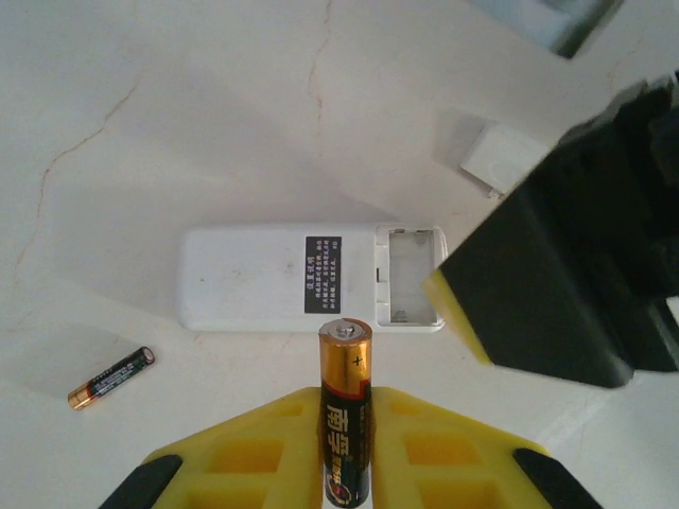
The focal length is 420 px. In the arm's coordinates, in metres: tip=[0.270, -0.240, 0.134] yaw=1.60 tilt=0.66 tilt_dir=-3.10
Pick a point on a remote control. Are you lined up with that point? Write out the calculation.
Remote control: at (265, 278)
Where the gripper would land if lowered straight down: (347, 409)
Gap right in the picture ≈ -0.039 m
Gap up in the picture ≈ 0.046 m
Picture right, in the arm's axes = (cos(yaw), sin(yaw)) = (cos(1.60), sin(1.60)) = (-0.029, 1.000)
Picture up, in the arm's axes = (-sin(yaw), cos(yaw)) = (-1.000, -0.029)
Move = gap right × picture right + gap up × picture up = -0.039 × (-0.029, 1.000) + 0.046 × (-1.000, -0.029) = (-0.045, -0.040) m
Goal = tip + move = (0.270, -0.240) + (-0.045, -0.040) = (0.225, -0.280) m
Length of the move = √((-0.045)² + (-0.040)²) = 0.060 m
Lined up (within 0.02 m)? 0.060 ≥ 0.02, so no
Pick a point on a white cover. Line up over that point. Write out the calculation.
White cover: at (503, 159)
Where the gripper would land if lowered straight down: (347, 409)
Gap right in the picture ≈ 0.083 m
Gap up in the picture ≈ 0.109 m
Picture right, in the arm's axes = (cos(yaw), sin(yaw)) = (cos(1.60), sin(1.60)) = (-0.029, 1.000)
Picture up, in the arm's axes = (-sin(yaw), cos(yaw)) = (-1.000, -0.029)
Move = gap right × picture right + gap up × picture up = 0.083 × (-0.029, 1.000) + 0.109 × (-1.000, -0.029) = (-0.111, 0.080) m
Goal = tip + move = (0.270, -0.240) + (-0.111, 0.080) = (0.159, -0.160) m
Length of the move = √((-0.111)² + 0.080²) = 0.137 m
Lined up before moving (within 0.02 m)? 0.137 ≥ 0.02, so no
